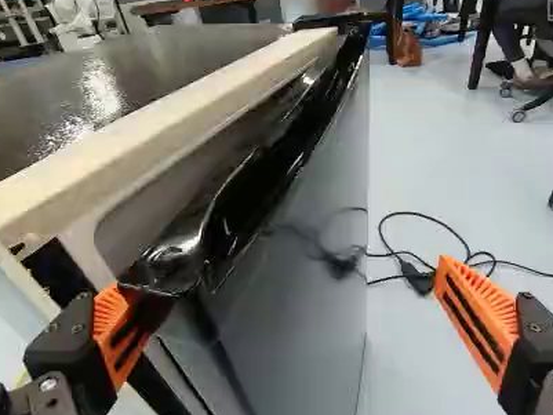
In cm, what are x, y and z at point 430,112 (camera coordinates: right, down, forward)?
(97.6, -59.8, 196.7)

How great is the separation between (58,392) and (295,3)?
3.87 m

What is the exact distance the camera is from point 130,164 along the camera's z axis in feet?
0.68

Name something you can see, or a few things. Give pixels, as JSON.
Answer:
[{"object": "glossy door", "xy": [301, 324]}]

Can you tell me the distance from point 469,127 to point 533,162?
418 mm

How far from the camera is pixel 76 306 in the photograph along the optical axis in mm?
136

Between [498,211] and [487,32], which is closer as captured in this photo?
[498,211]

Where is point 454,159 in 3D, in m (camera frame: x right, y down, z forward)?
(0.876, -0.235, 1.534)

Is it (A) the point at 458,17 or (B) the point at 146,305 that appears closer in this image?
(B) the point at 146,305

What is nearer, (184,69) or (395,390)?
(184,69)

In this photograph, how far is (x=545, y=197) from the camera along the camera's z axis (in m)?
1.23

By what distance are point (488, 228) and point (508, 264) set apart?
17.6 cm

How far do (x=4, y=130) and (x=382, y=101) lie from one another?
2.27 m

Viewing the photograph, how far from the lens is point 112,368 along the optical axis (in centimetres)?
13.1

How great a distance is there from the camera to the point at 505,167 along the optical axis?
1.43 meters

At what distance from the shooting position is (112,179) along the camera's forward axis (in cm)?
20.1

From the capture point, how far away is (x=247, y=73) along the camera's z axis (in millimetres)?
299

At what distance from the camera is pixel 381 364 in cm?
82.8
